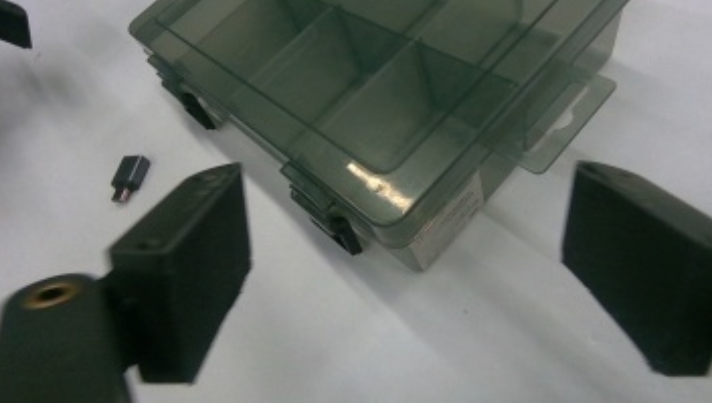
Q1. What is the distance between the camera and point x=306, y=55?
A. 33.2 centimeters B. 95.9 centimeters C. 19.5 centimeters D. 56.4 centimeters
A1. C

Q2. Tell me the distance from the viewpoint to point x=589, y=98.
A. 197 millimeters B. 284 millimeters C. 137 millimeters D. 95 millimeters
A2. C

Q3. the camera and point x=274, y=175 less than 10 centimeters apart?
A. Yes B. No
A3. B

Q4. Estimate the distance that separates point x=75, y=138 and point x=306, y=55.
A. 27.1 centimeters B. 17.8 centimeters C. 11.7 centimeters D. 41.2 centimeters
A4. B

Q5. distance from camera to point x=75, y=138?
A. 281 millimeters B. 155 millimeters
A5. A

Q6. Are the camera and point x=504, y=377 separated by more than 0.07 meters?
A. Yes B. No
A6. A

